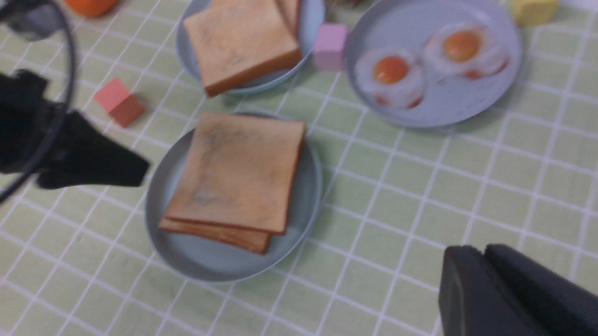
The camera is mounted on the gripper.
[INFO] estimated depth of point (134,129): 51.5 cm.
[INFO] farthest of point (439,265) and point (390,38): Point (390,38).
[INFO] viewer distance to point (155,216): 45.1 cm.
